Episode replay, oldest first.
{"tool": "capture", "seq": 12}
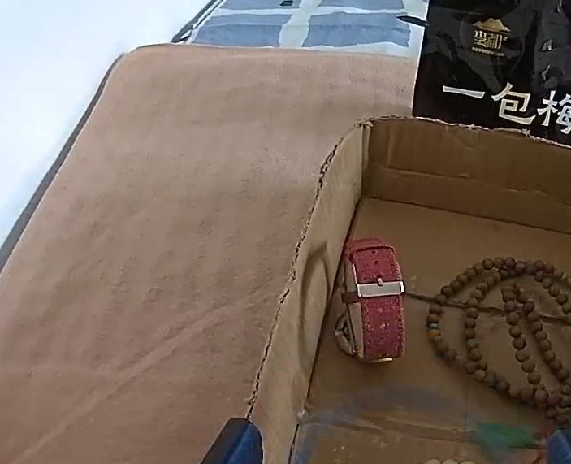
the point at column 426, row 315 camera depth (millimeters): 258
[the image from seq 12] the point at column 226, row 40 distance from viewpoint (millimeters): 584
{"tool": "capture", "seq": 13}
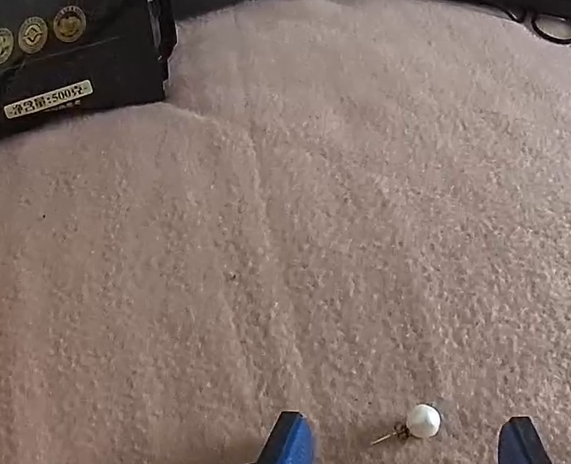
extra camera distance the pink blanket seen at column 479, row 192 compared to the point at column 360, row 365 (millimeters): 45
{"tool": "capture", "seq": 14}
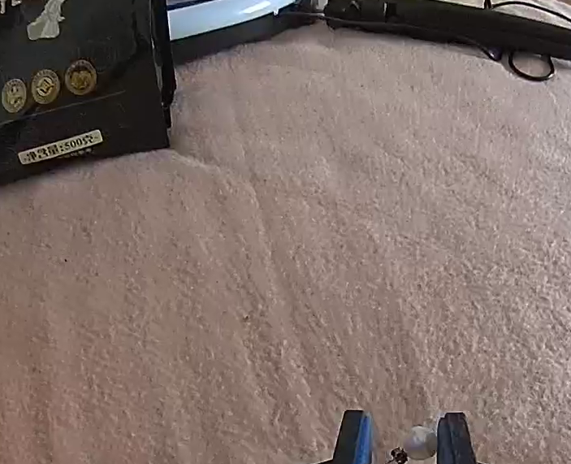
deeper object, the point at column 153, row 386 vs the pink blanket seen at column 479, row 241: pink blanket seen at column 479, row 241
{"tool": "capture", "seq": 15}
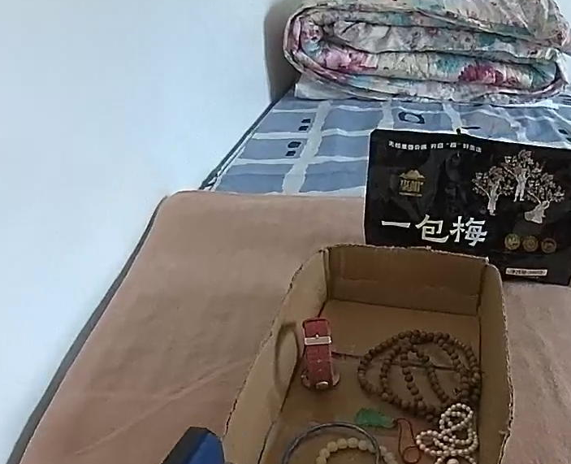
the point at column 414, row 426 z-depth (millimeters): 348
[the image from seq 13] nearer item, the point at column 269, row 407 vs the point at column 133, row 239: point at column 269, row 407
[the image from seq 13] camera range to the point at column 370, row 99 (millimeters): 224
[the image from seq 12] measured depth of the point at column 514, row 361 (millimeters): 231
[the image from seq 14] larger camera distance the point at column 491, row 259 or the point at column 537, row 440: point at column 491, row 259
